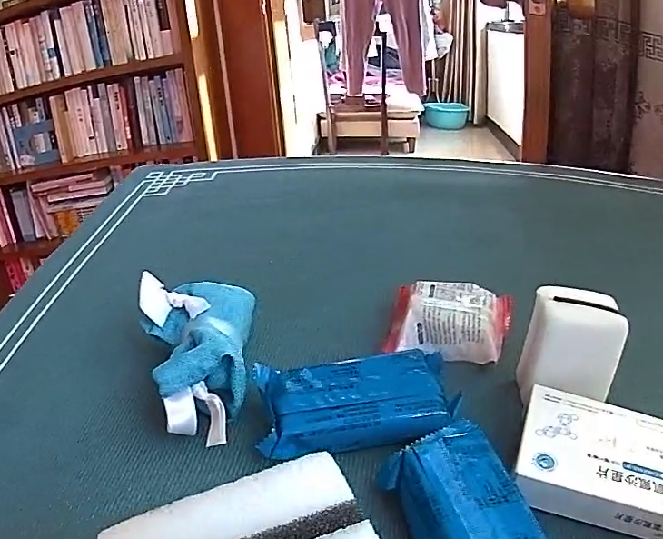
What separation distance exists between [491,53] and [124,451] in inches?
174.94

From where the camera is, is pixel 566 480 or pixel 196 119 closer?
pixel 566 480

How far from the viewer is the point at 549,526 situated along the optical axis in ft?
0.69

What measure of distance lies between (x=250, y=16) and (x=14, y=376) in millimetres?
1418

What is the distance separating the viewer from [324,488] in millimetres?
88

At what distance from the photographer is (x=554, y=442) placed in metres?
0.23

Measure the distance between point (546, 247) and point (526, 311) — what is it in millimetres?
106

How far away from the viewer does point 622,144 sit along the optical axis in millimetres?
1010

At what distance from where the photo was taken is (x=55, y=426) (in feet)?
0.90

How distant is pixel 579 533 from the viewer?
208 millimetres

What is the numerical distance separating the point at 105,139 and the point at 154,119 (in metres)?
0.16

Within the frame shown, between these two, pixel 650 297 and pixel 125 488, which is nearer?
pixel 125 488

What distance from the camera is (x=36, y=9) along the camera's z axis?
133.4cm

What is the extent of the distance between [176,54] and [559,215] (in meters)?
1.15

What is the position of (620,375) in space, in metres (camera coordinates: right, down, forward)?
(0.175, 0.053, 0.301)

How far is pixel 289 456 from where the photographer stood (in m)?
0.25

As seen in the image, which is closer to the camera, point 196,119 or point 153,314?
point 153,314

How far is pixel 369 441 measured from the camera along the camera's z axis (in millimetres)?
249

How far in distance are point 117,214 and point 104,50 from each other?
1.09m

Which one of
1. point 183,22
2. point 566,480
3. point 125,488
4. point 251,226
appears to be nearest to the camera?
point 566,480

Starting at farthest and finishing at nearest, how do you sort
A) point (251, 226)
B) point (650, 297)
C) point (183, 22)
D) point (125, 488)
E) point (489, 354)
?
1. point (183, 22)
2. point (251, 226)
3. point (650, 297)
4. point (489, 354)
5. point (125, 488)

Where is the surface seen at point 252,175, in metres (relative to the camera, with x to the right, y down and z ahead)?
(-0.082, -0.103, 0.599)

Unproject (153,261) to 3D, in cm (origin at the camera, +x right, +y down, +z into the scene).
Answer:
(-14.1, -1.0, 43.7)
